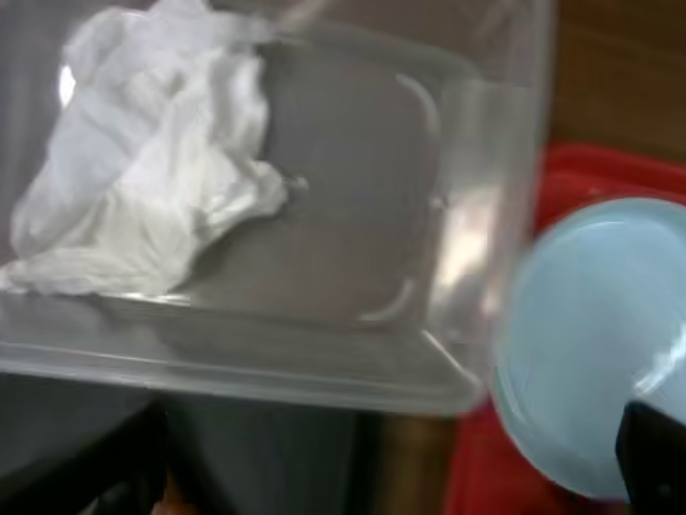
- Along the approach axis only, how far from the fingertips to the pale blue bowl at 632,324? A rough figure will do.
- About 17 centimeters, forward only.
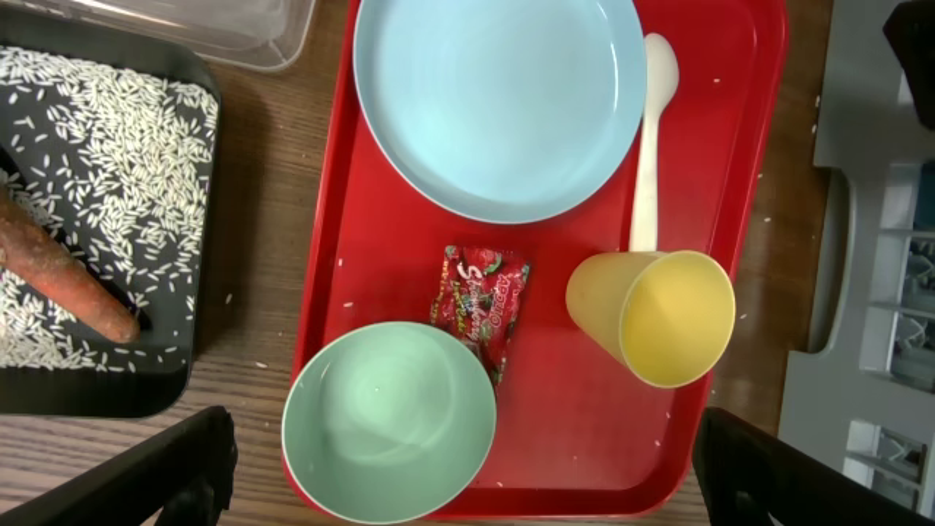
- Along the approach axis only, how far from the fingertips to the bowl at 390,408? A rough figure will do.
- About 17 centimeters, forward only.
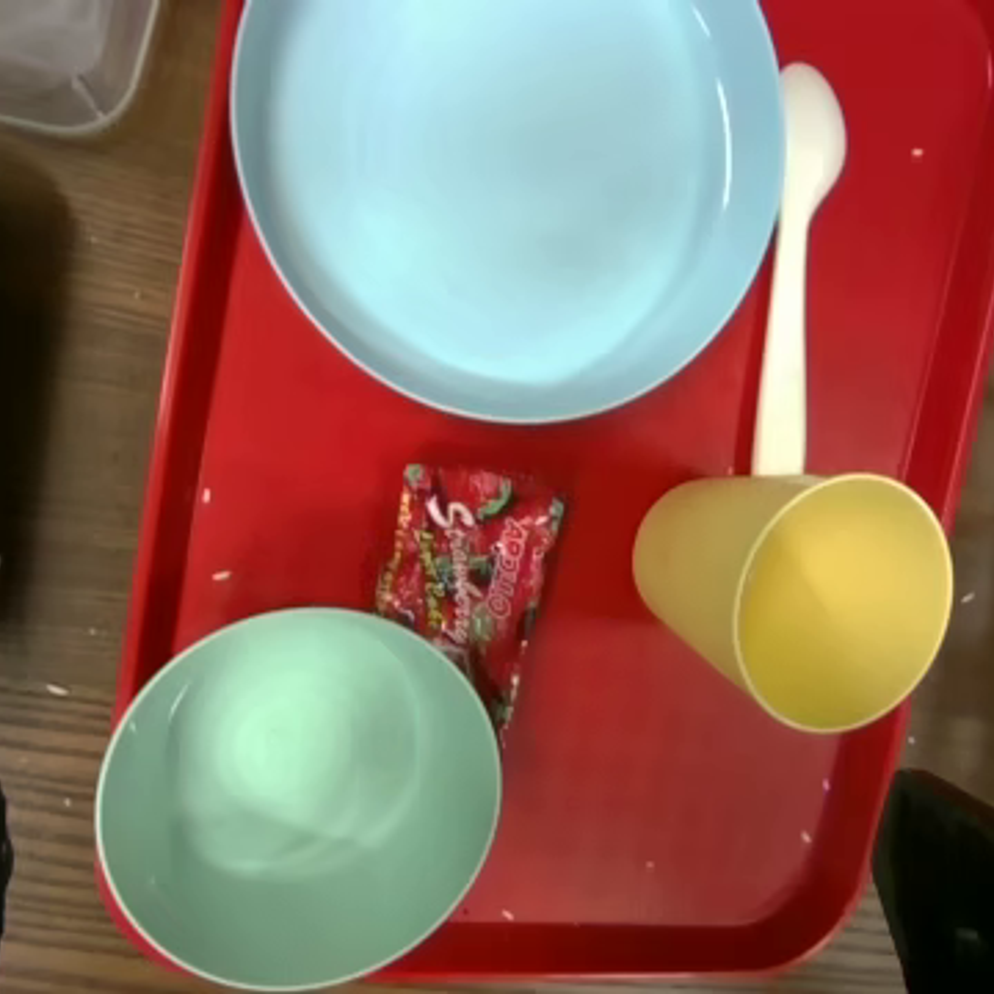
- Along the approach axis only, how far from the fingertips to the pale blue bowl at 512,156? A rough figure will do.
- About 25 centimeters, forward only.
